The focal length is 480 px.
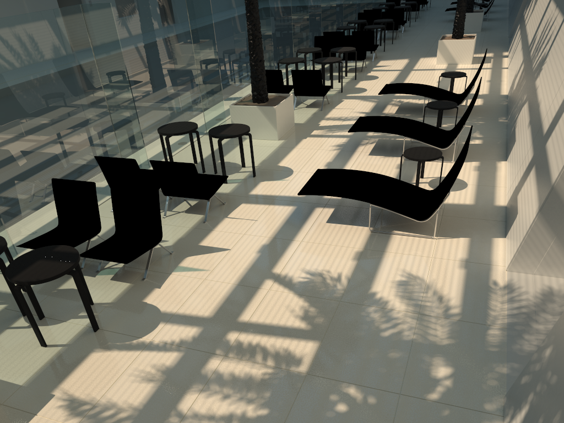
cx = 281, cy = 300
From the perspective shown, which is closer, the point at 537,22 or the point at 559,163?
the point at 559,163

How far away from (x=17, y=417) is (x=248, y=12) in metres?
8.02

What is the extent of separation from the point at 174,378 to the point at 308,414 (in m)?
1.30

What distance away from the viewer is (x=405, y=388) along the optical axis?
4.08 m

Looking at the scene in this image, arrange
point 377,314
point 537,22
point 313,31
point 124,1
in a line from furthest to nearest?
point 313,31
point 537,22
point 124,1
point 377,314

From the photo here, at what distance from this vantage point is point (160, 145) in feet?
29.0

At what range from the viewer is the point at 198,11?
891 centimetres

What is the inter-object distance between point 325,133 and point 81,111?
474cm

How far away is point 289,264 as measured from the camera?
19.0 feet

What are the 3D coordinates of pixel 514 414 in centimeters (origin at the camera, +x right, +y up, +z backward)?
(172, -84, -354)

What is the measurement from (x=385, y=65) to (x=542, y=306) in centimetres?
1230

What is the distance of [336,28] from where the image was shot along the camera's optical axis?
17.6 meters

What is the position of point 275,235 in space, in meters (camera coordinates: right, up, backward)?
(-0.09, 0.87, -6.41)

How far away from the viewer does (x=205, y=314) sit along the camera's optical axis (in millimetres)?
5098

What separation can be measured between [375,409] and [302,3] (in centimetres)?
1314

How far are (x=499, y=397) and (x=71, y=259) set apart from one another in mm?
4090

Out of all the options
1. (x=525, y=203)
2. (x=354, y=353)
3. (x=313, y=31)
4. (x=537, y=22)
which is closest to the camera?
(x=354, y=353)

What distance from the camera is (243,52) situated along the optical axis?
11.3 meters

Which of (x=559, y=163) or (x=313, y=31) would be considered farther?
(x=313, y=31)

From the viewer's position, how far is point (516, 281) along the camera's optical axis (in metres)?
5.21

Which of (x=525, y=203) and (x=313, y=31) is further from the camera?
(x=313, y=31)

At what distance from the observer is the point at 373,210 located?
682cm

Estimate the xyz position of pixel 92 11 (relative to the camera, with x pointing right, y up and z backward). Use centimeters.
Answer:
(-262, 400, -664)
